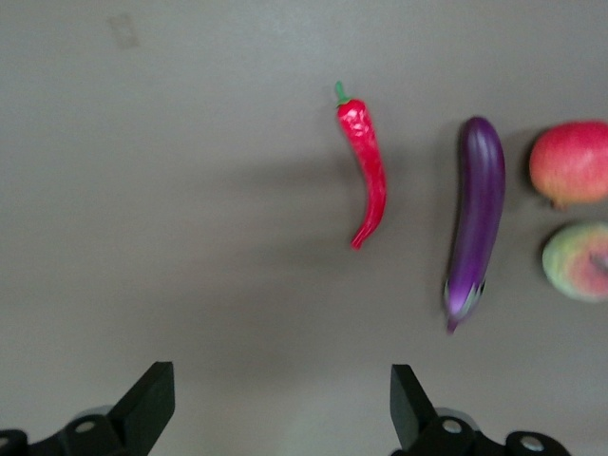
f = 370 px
the chili lateral side vs the fingertips: Right
fingertip offset to the eggplant: Right by 18.2 centimeters / up by 6.1 centimeters / forward by 21.7 centimeters
the chili vertical alignment error from the gripper's centerline, hand camera: Up by 10.6 centimeters
the chili depth value: 37.6 centimeters
